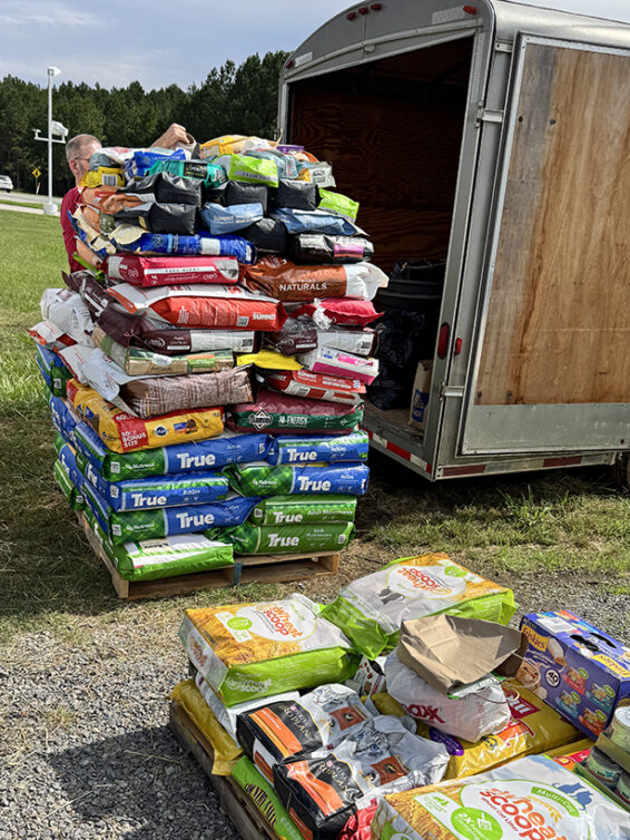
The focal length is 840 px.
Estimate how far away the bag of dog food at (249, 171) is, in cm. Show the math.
Opposite edges: (226, 166), (278, 173)
Actual span ~ 29.8 cm
Apparent span = sqrt((278 - 226)**2 + (173 - 166)**2) = 52 px
Depth = focal length * actual span / apparent span = 840 * 29.8 / 52 = 481.4 cm
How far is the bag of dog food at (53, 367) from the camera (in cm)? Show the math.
Opposite edges: (39, 344), (65, 397)
Actual span ~ 40.9 cm
Apparent span = sqrt((65 - 39)**2 + (397 - 344)**2) = 59 px
Depth = focal length * actual span / apparent span = 840 * 40.9 / 59 = 582.3 cm
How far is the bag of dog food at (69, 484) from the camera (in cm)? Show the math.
Opposite edges: (56, 458), (81, 508)
Actual span ~ 37.7 cm
Apparent span = sqrt((81 - 56)**2 + (508 - 458)**2) = 56 px
Depth = focal length * actual span / apparent span = 840 * 37.7 / 56 = 565.5 cm
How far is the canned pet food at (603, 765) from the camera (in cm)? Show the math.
Opposite edges: (587, 756), (618, 781)
Actual span ~ 14.0 cm
Apparent span = sqrt((618 - 587)**2 + (781 - 756)**2) = 40 px
Depth = focal length * actual span / apparent span = 840 * 14.0 / 40 = 294.0 cm
